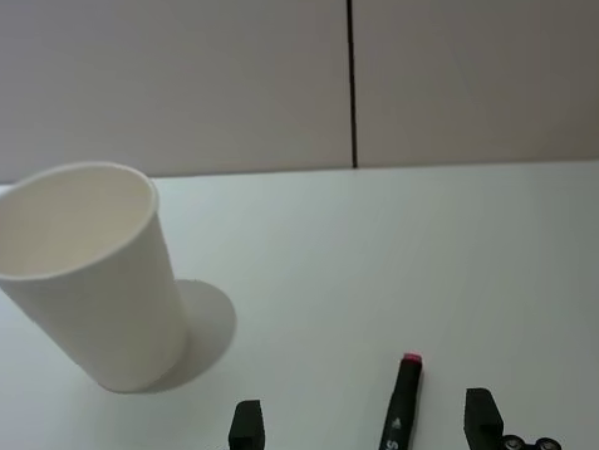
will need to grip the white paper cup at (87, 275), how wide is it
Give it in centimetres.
Approx. 12.5cm.

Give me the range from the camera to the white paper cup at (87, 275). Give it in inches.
Approx. 9.0in.

